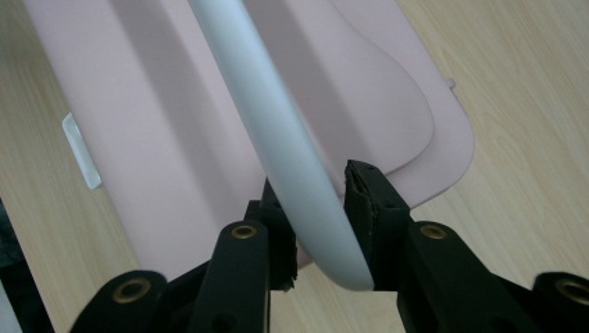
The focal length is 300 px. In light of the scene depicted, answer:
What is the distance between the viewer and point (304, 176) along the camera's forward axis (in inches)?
2.68

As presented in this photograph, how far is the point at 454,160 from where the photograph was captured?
0.14 m

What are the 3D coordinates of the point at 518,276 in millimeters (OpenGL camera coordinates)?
(197, -97, -262)

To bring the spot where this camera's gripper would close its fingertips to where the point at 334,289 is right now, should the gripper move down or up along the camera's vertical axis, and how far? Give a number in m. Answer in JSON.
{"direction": "down", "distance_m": 0.100}

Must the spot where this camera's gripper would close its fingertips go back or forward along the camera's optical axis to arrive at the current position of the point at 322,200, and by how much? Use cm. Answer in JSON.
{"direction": "back", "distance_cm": 4.3}

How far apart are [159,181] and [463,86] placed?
0.28m

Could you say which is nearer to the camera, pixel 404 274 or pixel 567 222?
pixel 404 274

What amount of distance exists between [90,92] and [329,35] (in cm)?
11.9

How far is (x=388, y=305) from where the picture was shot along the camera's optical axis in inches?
10.15

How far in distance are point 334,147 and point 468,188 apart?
195 mm

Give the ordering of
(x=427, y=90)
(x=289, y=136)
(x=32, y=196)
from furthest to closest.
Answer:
(x=32, y=196)
(x=427, y=90)
(x=289, y=136)

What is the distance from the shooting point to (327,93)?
148mm

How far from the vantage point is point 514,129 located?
28.1 centimetres

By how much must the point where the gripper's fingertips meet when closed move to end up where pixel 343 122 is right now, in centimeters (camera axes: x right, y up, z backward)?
(1.5, 2.7, -3.1)

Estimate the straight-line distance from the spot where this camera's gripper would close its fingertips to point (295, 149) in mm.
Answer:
47

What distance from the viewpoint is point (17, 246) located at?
0.30 m

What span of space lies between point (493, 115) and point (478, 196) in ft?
0.26

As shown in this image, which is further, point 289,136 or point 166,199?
point 166,199

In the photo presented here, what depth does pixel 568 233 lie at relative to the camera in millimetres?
268

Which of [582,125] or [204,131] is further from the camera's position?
[582,125]

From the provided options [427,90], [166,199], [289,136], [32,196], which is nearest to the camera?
[289,136]

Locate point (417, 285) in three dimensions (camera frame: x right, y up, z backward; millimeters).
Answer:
(28, -27, -67)

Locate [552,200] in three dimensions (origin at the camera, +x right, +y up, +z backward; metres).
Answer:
(0.234, -0.031, -0.272)

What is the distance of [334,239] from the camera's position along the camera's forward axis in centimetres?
7.1

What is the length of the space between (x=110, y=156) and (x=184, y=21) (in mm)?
76

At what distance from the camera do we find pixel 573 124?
0.28m

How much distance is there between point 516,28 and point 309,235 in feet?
1.14
